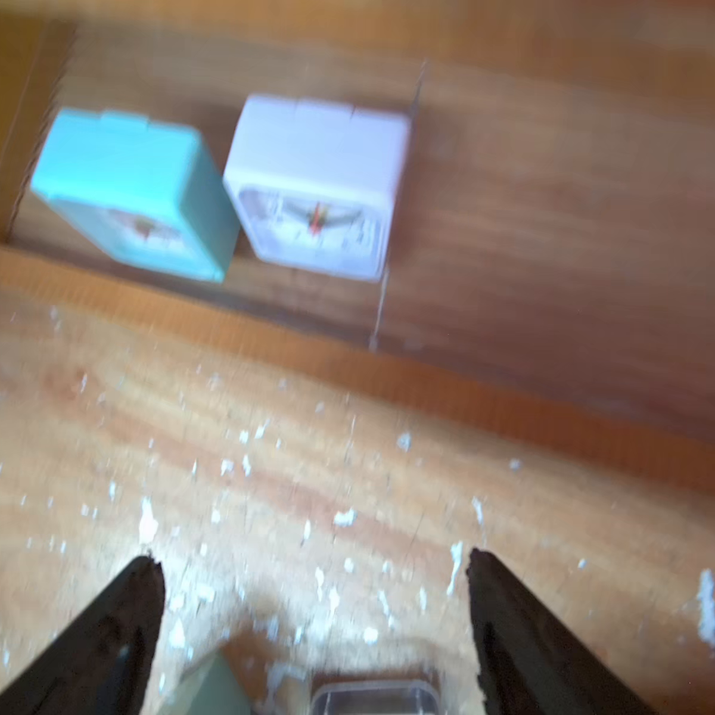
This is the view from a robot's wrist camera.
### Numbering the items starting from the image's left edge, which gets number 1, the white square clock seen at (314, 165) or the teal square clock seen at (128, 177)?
the teal square clock

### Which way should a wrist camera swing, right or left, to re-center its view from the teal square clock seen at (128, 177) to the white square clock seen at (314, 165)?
right

